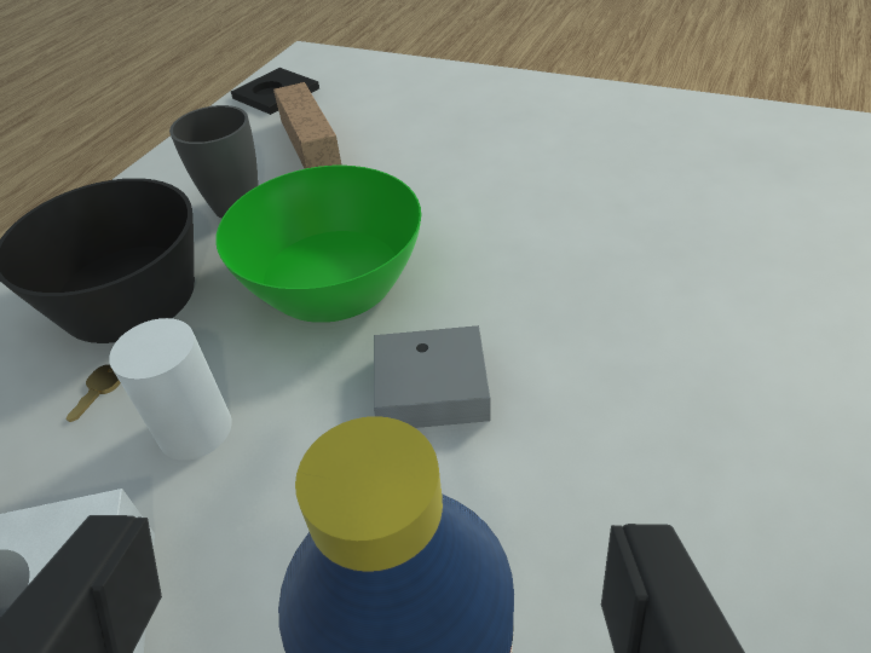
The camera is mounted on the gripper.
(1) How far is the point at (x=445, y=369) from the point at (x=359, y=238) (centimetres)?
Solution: 15.6 cm
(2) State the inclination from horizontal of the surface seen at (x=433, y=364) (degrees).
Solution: 0 deg
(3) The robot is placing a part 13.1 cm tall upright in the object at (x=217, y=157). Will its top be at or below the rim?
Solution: no
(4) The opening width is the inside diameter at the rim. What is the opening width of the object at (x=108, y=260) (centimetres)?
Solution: 11.7 cm
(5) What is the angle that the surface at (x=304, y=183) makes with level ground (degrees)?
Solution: 73 deg
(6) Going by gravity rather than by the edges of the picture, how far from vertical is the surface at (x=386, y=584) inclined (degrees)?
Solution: 26 deg
